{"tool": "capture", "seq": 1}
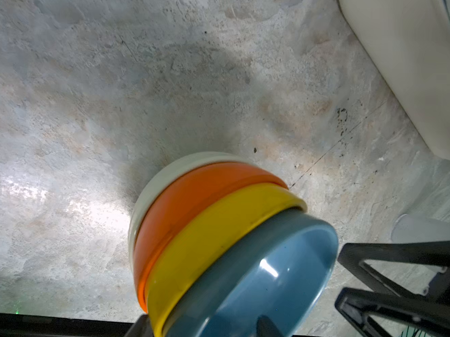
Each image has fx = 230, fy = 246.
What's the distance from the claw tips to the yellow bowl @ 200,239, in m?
0.034 metres
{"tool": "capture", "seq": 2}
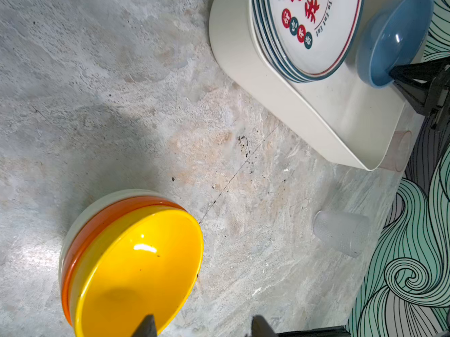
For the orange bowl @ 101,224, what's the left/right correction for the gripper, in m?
left 0.063 metres
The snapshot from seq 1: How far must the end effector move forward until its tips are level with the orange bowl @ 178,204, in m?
0.043 metres
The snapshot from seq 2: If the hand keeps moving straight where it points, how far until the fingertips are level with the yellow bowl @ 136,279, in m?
0.093 metres
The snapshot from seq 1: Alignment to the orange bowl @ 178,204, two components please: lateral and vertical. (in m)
left 0.011 metres and up 0.031 metres
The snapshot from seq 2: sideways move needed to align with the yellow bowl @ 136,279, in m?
left 0.058 metres
